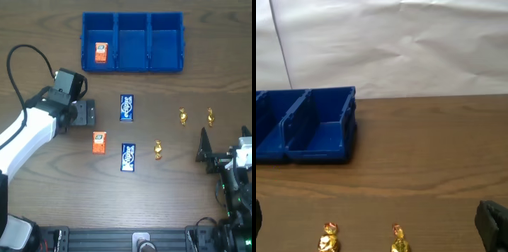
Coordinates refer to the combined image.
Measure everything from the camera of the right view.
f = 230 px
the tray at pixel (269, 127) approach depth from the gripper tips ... 34.2 cm
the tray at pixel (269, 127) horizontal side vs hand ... left
